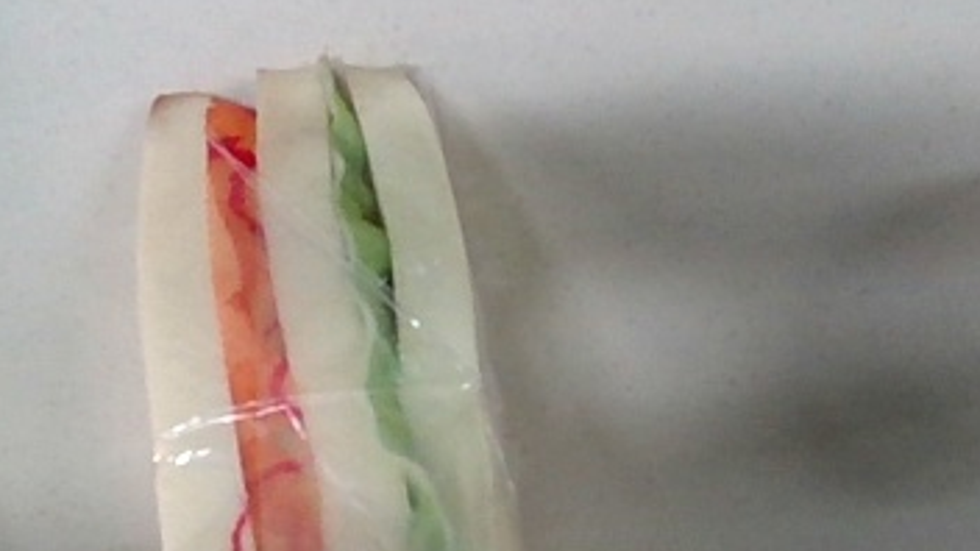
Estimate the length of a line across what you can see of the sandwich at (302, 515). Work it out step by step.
Physical size ≈ 4.4 cm
Edges: (161, 529), (513, 495)
Size in pixels = √((513 - 161)² + (529 - 495)²) = 354 px
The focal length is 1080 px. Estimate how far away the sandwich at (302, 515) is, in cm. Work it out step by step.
Distance from the camera = focal length · physical size / size in pixels = 1080 · 4.4 / 354 = 13.4 cm
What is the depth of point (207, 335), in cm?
13.9
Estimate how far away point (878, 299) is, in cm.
18.8
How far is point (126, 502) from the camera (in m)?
0.212
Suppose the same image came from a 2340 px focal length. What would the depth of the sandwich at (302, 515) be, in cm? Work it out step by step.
Distance from the camera = focal length · physical size / size in pixels = 2340 · 4.4 / 354 = 29.1 cm
